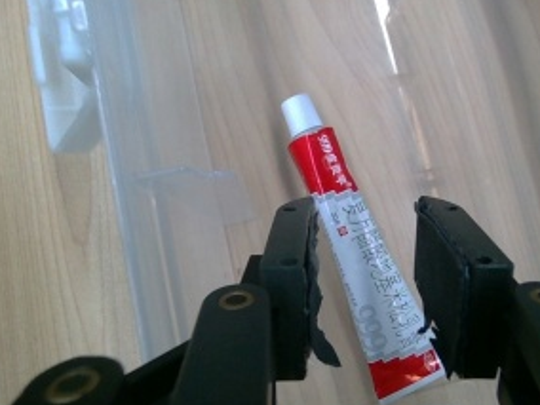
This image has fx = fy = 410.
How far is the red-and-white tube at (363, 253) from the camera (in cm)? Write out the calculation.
Physical size ≈ 12.5 cm
Edges: (307, 95), (413, 391)
Apparent size = √((413 − 307)² + (391 − 95)²) = 314 px
Depth = focal length × physical size ÷ apparent size = 410 × 12.5 ÷ 314 = 16.3 cm
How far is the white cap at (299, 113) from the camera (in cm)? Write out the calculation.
Physical size ≈ 1.5 cm
Edges: (293, 98), (306, 129)
Apparent size = √((306 − 293)² + (129 − 98)²) = 34 px
Depth = focal length × physical size ÷ apparent size = 410 × 1.5 ÷ 34 = 18.1 cm
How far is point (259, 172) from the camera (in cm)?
18.9
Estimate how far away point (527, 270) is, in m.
0.195
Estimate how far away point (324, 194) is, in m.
0.165
